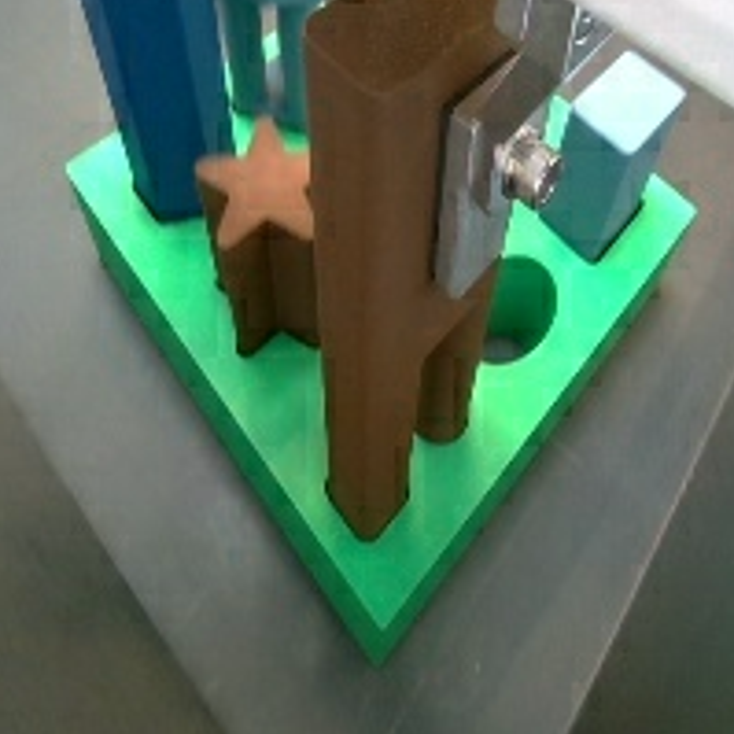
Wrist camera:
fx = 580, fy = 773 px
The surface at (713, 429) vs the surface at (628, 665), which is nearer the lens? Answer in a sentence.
Pretty sure it's the surface at (628, 665).
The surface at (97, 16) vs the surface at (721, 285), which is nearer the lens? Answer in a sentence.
Pretty sure it's the surface at (97, 16).
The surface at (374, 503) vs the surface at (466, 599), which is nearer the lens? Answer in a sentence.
Pretty sure it's the surface at (374, 503).
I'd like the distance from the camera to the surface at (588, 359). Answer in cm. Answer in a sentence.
Its depth is about 26.0 cm.
